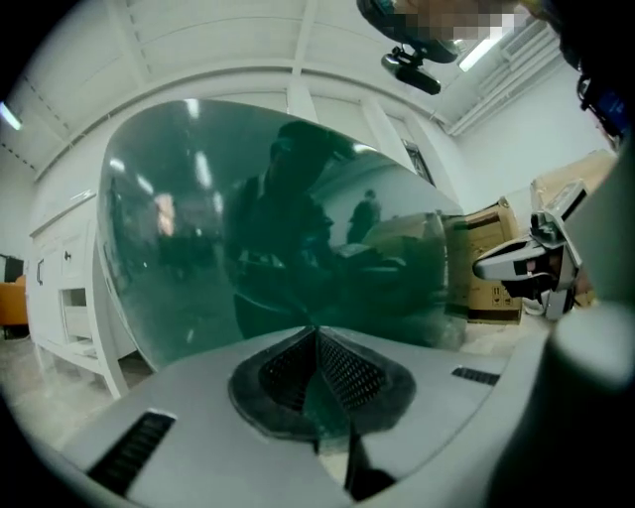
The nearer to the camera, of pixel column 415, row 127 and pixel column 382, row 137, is pixel column 382, row 137.
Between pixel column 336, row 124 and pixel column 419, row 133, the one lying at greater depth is pixel column 419, row 133.
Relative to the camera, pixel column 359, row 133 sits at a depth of 1.59m.
